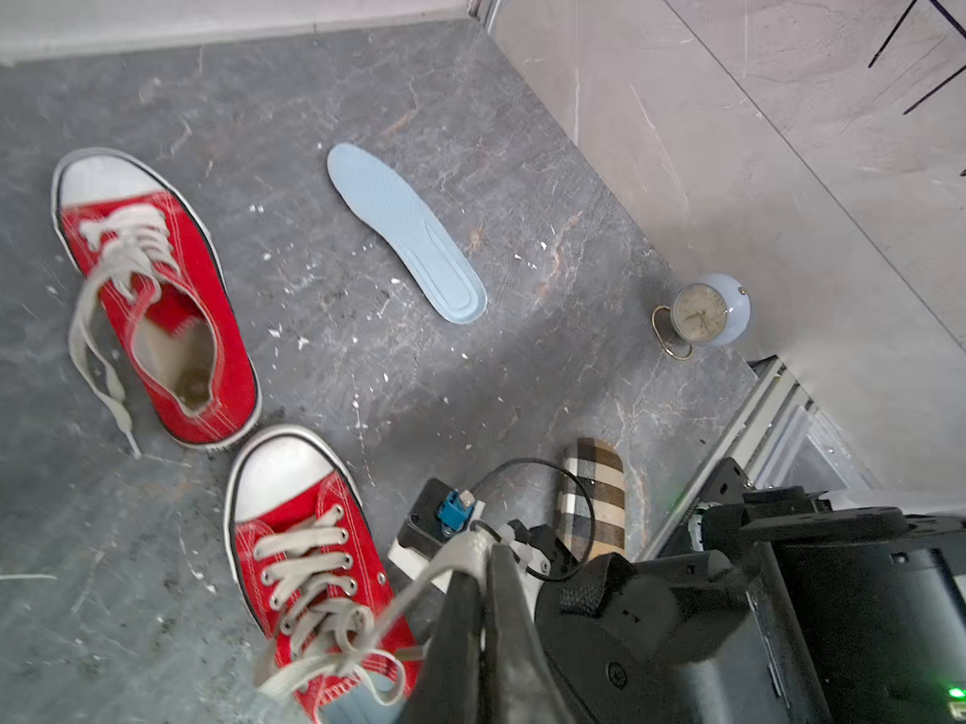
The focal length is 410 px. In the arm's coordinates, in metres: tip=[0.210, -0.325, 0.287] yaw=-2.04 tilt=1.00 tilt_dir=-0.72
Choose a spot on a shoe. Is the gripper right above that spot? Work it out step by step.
Shoe: pixel (133, 234)
Going straight down, the gripper lands at: (363, 575)
Gap right in the picture ≈ -0.198 m
Gap up in the picture ≈ 0.210 m
Picture right, in the arm's axes = (cos(yaw), sin(yaw)) = (cos(-2.04), sin(-2.04)) = (-0.452, -0.892)
Picture up, in the arm's axes = (-sin(yaw), cos(yaw)) = (0.892, -0.452)
Move = gap right × picture right + gap up × picture up = -0.198 × (-0.452, -0.892) + 0.210 × (0.892, -0.452) = (0.277, 0.082) m
Goal = tip + move = (0.210, -0.325) + (0.277, 0.082) = (0.487, -0.243) m
Distance to move = √(0.277² + 0.082²) = 0.289 m
Lined up (within 0.02 m)? 0.289 ≥ 0.02, so no
